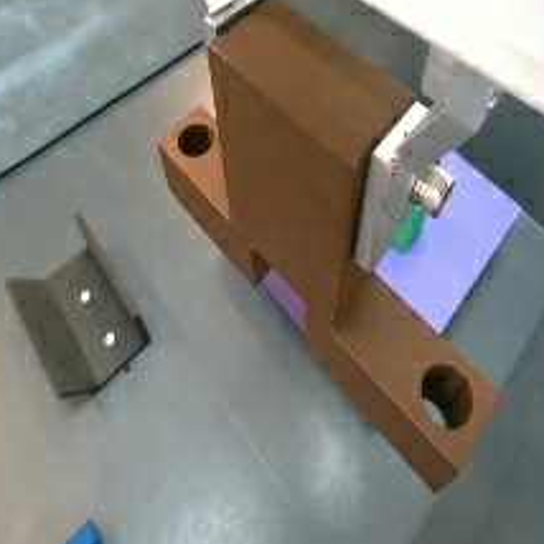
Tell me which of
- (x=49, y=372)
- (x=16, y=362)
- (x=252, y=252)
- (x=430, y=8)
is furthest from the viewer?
(x=16, y=362)

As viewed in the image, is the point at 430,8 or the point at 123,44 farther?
the point at 123,44

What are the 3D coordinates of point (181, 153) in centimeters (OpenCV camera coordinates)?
(-4.7, -4.6, 20.7)

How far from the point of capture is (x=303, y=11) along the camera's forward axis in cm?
61.5

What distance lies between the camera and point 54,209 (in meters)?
0.481

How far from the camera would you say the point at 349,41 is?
0.577 m

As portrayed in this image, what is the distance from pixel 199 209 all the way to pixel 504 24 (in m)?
0.169

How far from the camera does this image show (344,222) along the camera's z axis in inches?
4.55

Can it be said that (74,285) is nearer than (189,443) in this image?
No

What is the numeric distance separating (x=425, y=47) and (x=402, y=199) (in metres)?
0.472

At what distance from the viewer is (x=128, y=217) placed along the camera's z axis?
47.6 centimetres

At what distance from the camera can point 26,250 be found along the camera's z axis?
0.458 metres

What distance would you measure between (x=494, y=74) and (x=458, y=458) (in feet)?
0.359

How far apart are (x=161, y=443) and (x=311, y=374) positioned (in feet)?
0.494

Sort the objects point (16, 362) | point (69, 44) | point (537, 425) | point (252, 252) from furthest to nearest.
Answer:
point (69, 44), point (16, 362), point (537, 425), point (252, 252)

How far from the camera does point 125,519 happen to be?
1.142 ft

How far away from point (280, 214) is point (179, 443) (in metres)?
0.282

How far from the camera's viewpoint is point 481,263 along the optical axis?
387mm

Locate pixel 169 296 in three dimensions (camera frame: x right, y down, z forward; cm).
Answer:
(-11.2, 2.0, 43.4)

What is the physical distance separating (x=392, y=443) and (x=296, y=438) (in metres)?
0.217

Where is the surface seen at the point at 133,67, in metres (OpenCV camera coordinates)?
(-0.195, -0.217, 0.557)

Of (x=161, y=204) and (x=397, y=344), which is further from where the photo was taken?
(x=161, y=204)

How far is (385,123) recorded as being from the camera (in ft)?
0.352
